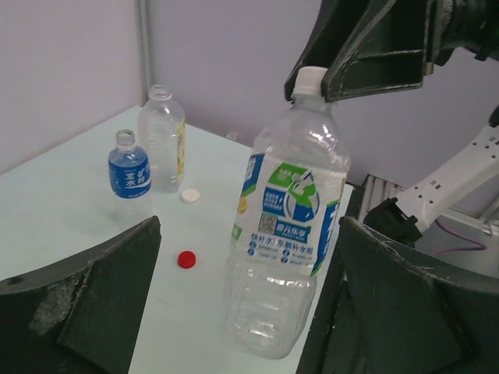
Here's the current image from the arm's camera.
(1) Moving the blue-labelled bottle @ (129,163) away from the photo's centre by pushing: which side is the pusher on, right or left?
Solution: right
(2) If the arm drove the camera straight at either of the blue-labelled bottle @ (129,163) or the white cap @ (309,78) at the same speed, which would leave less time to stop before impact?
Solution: the white cap
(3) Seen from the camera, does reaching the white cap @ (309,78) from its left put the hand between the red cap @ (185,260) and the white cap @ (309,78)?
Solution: yes
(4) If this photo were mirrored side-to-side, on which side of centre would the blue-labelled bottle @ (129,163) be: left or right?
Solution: right
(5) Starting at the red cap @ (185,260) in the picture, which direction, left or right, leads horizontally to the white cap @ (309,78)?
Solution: right
